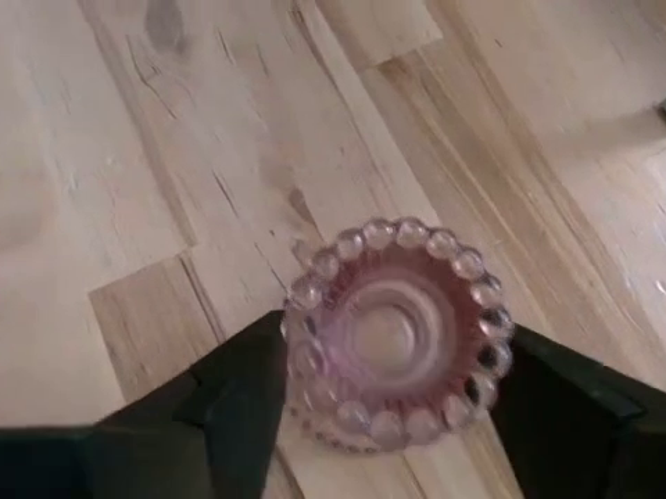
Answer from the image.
Camera-to-point (56,204) range?
[1] 17.9 centimeters [2] 10.4 centimeters
[1]

Could you estimate how far point (253,79) is from the camera?
[1] 29.3 centimeters [2] 44.9 centimeters [3] 68.6 centimeters [4] 19.2 centimeters
[4]

What depth would a depth sensor at the camera report for point (194,68)?
[1] 10.2 centimeters [2] 5.4 centimeters [3] 19.4 centimeters
[3]

At what distance from the camera does point (308,75) appear?
[1] 19.2 centimeters [2] 40.3 centimeters [3] 4.3 centimeters [4] 9.1 centimeters
[1]

Say the depth of point (487,246).
[1] 9.5 centimeters [2] 17.0 centimeters [3] 5.3 centimeters
[2]

Please estimate how far point (630,218) lies from point (56,204).
[1] 48.1 centimeters [2] 22.6 centimeters
[2]

What's the distance to point (630,218) from the camera position?
[1] 17.2 centimeters [2] 28.9 centimeters
[1]

Guess how far point (455,194) is from the lens.
[1] 17.6 centimeters [2] 31.3 centimeters
[1]

